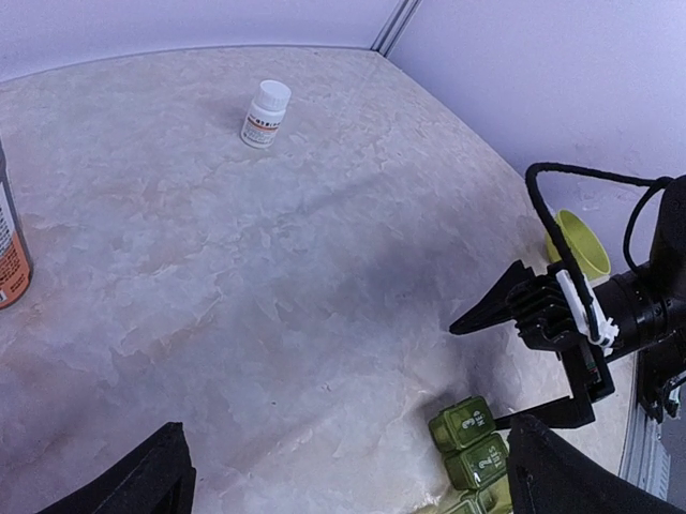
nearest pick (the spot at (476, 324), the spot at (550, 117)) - the spot at (476, 324)
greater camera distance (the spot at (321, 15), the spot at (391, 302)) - the spot at (321, 15)
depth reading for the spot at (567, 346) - 18 centimeters
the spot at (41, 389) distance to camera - 15 centimeters
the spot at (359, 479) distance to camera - 20 centimeters
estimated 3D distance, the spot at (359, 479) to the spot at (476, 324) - 14 centimeters
